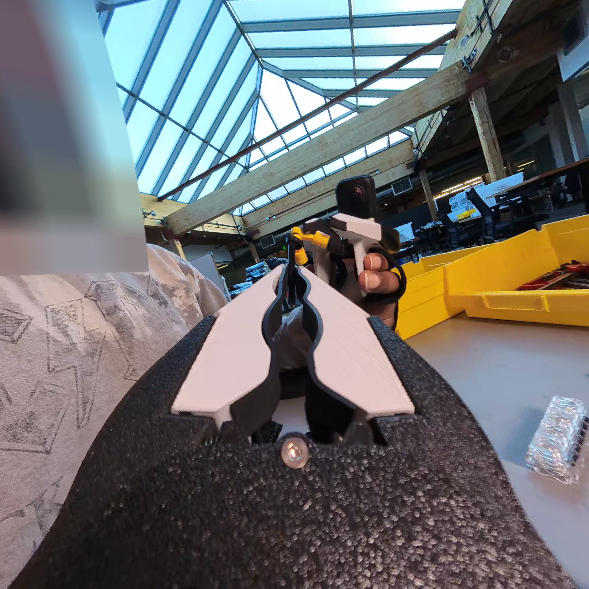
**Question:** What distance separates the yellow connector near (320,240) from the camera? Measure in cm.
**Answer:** 16.6 centimeters

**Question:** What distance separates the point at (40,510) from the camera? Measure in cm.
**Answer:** 15.6 centimeters

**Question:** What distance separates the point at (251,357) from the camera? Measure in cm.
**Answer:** 7.9 centimeters

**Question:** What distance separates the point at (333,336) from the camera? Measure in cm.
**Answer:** 8.7 centimeters

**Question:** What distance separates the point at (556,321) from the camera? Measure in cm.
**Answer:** 32.1 centimeters

